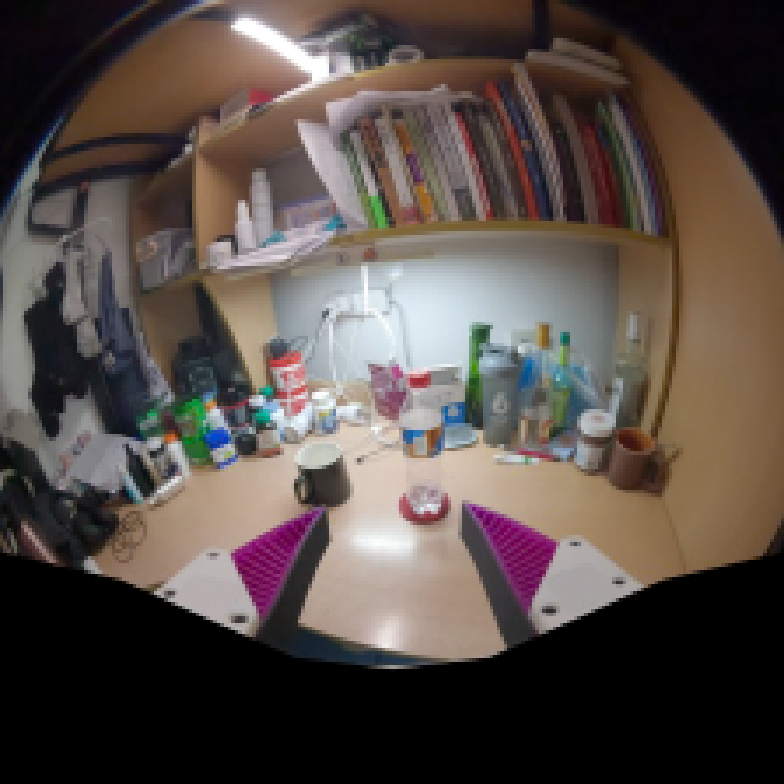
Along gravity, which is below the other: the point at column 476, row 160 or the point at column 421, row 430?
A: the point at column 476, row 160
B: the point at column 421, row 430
B
